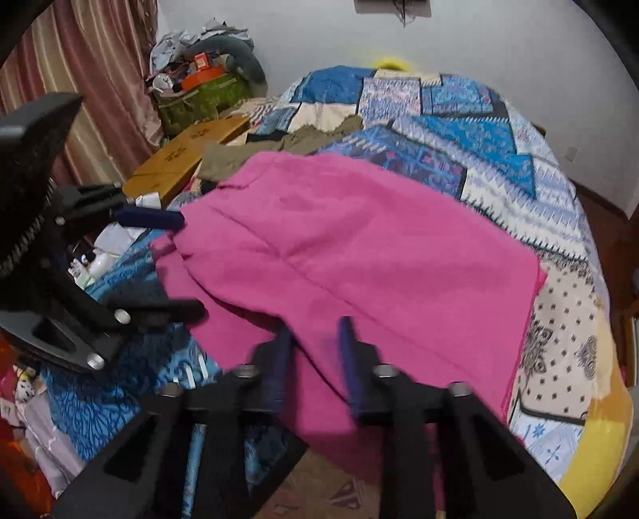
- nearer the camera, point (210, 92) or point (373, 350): point (373, 350)
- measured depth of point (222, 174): 434 millimeters
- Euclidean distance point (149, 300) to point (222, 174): 391 millimeters
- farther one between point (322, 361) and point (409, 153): point (409, 153)
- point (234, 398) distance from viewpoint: 68 millimeters
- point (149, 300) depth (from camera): 106 millimeters
